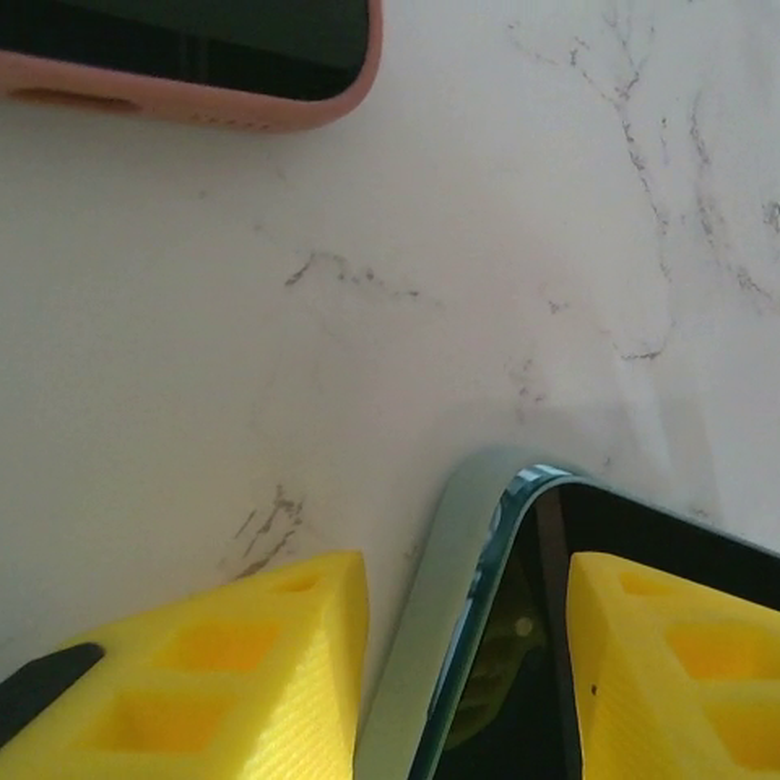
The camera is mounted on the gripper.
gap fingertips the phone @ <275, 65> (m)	0.074
